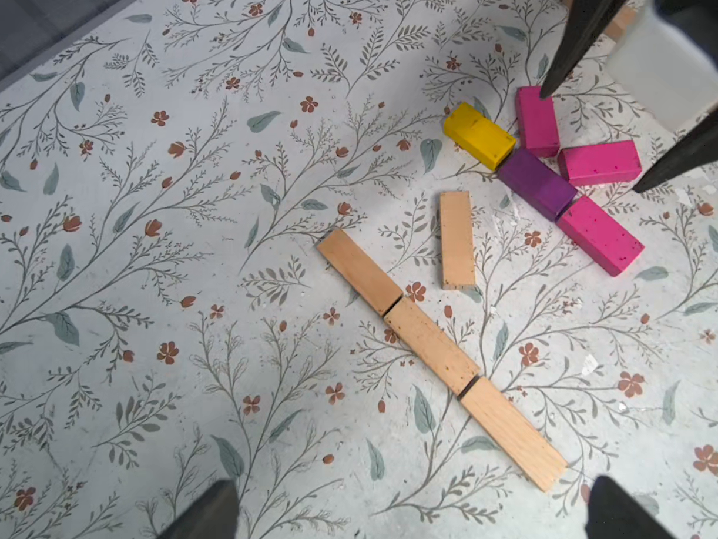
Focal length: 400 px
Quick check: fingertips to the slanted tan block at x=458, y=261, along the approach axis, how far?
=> around 21.2 cm
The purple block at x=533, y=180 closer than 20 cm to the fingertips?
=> no
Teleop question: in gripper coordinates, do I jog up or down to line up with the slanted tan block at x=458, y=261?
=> down
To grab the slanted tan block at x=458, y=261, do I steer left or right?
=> right
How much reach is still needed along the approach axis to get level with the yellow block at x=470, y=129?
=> around 29.3 cm
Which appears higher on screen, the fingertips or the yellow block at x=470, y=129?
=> the yellow block at x=470, y=129
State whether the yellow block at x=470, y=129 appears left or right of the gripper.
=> right
